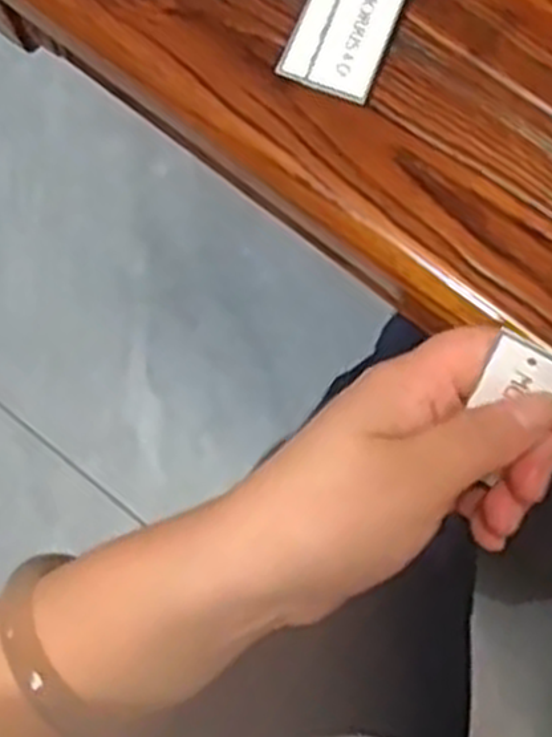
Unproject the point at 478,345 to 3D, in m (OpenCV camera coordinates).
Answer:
(0.063, -0.007, 0.320)

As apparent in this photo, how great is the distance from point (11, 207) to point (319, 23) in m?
0.83

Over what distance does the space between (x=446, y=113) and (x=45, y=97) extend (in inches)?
34.45

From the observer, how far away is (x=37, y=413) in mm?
1152

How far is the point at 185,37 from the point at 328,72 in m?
0.06

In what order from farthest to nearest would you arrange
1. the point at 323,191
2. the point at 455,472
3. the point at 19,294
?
the point at 19,294 > the point at 323,191 > the point at 455,472

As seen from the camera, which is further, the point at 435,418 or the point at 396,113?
the point at 396,113

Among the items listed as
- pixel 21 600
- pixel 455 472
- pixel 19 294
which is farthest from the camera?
pixel 19 294

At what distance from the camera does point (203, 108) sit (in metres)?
0.40

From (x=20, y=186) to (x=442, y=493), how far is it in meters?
0.96

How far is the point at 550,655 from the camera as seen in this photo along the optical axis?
103.3 cm

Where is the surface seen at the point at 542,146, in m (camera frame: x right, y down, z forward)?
(0.105, -0.087, 0.396)

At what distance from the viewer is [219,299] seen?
115.9cm

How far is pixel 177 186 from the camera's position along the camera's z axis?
1.17 m

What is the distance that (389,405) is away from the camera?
1.016 feet

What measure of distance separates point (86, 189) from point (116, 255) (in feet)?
0.28

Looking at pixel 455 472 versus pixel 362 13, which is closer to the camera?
pixel 455 472

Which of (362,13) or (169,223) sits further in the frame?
(169,223)

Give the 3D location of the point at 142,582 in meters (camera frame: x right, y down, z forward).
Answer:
(-0.040, 0.064, 0.319)

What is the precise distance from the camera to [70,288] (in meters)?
1.17

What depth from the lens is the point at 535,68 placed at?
40.3 cm

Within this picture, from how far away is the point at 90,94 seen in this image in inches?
46.33

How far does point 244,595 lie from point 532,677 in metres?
0.80
